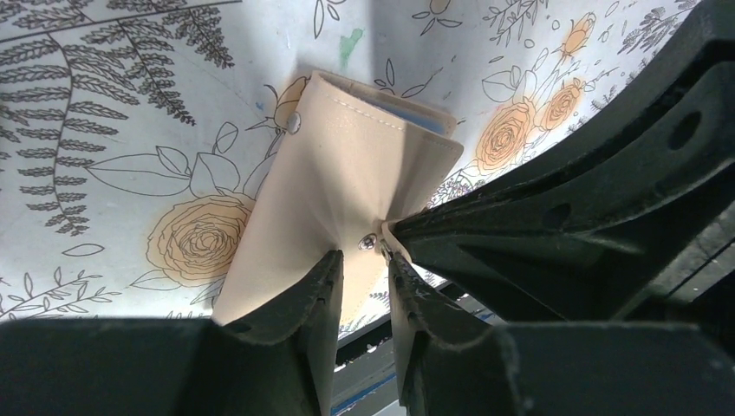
(1) Forward distance along the approach axis, fingertips to the metal snap at (x=295, y=119)? Report lengths in cm.
Solution: 1.0 centimeters
(2) Should you shift left or right to be lined up with the floral cloth at (x=152, y=86)?
Solution: left
(3) Where's the metal snap at (x=295, y=119) relative to the claw, left or right?
Solution: left
